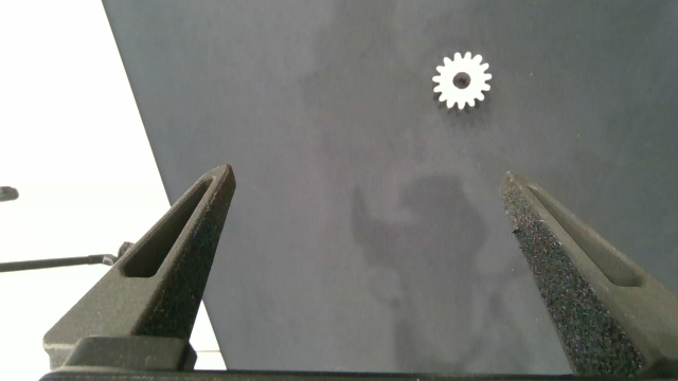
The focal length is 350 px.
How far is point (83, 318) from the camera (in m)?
0.07
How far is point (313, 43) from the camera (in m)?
0.37
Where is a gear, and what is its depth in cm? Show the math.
Location: (462, 79)
Endpoints: (438, 83), (491, 78)
Size in pixels = sqrt((491 - 438)^2 + (83 - 78)^2) = 53 px
Real size: about 4.6 cm
Distance from the camera = focal length * real size / size in pixels = 350 * 4.6 / 53 = 30.4 cm
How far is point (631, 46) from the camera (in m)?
0.30
